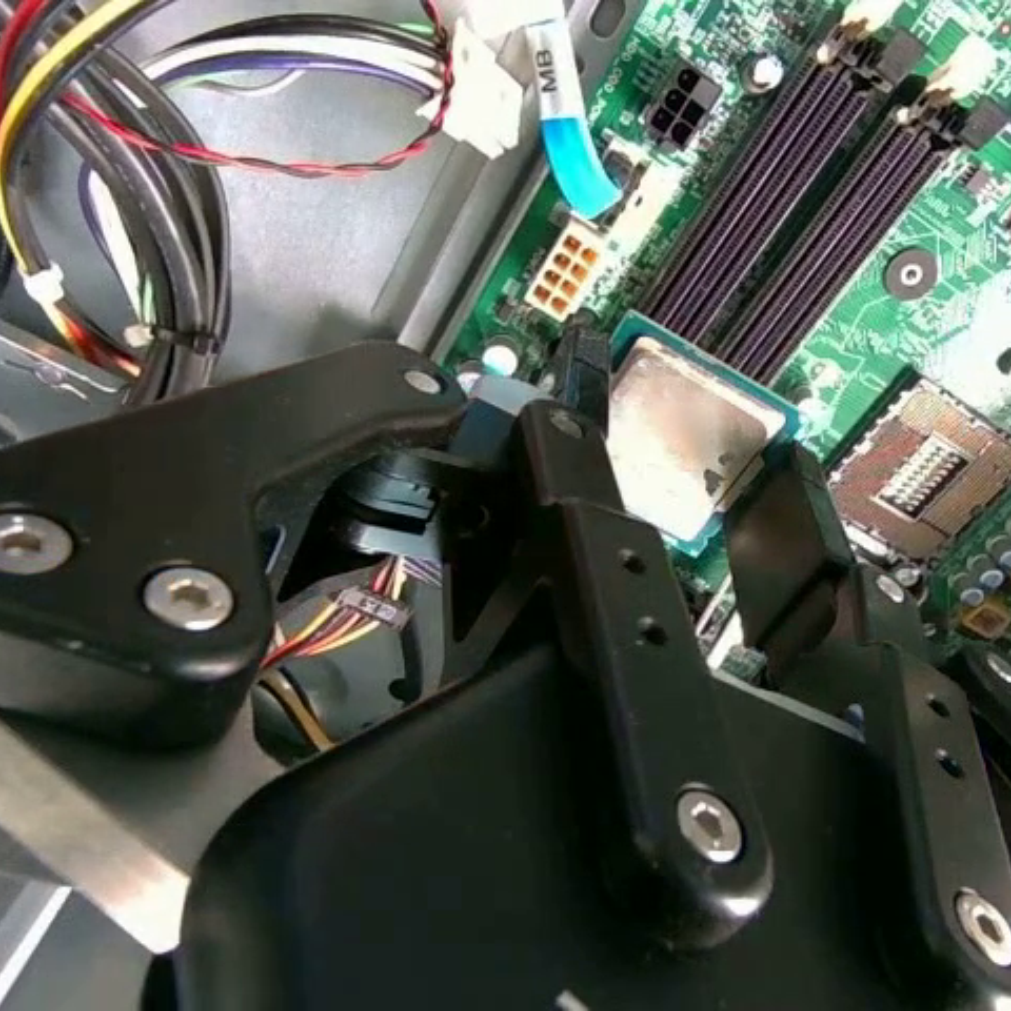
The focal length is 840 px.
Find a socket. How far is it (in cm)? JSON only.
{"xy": [927, 468], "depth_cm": 21.3}
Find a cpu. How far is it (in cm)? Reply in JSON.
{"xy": [683, 437], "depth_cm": 15.2}
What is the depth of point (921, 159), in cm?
17.0
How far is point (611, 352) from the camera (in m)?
0.146
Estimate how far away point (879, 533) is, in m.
0.222
